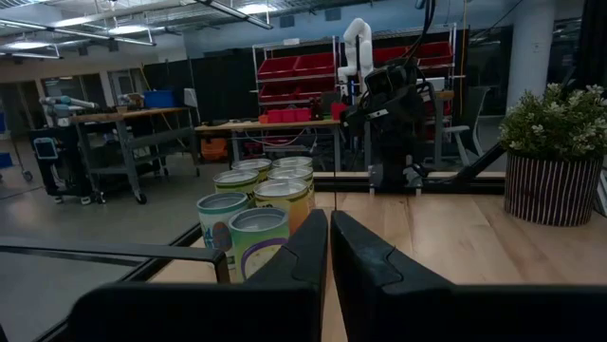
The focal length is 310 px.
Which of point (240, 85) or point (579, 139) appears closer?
point (579, 139)

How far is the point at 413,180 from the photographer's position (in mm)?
734

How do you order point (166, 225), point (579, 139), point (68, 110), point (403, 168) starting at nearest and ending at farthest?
1. point (579, 139)
2. point (403, 168)
3. point (166, 225)
4. point (68, 110)

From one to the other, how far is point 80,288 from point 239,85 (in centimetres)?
278.8

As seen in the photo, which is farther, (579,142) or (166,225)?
(166,225)

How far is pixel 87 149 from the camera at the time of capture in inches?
134.70

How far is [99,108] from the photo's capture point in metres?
3.50

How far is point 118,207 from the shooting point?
3.35m

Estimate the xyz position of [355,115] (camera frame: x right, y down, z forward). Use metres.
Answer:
(0.090, -0.106, 0.558)

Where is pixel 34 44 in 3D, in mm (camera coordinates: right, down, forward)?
(-4175, -1998, 4690)

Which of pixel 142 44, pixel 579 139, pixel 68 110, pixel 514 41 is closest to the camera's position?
pixel 579 139

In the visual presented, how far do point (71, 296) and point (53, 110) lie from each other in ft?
8.14

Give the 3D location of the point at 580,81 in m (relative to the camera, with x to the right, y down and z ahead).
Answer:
(0.505, -0.170, 0.557)

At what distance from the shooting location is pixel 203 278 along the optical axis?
42.2 cm

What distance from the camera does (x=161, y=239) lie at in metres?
2.51

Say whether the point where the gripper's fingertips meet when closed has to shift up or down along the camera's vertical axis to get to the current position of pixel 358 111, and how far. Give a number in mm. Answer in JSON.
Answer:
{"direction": "up", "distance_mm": 134}

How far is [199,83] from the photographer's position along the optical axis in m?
4.02

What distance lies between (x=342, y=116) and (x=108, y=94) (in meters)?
5.59

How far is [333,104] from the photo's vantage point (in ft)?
9.87

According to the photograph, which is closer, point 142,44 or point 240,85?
point 240,85

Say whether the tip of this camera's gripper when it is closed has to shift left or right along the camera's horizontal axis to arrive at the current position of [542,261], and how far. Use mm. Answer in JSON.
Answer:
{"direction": "right", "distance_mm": 327}

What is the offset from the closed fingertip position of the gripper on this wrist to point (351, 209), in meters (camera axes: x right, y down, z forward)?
(0.089, 0.058, 0.558)

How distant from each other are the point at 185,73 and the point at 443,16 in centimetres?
364.1

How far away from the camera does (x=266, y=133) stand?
12.057ft

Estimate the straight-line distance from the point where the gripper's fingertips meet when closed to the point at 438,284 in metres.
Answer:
0.06

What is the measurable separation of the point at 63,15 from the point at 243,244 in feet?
19.25

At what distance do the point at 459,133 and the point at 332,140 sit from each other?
1.32 meters
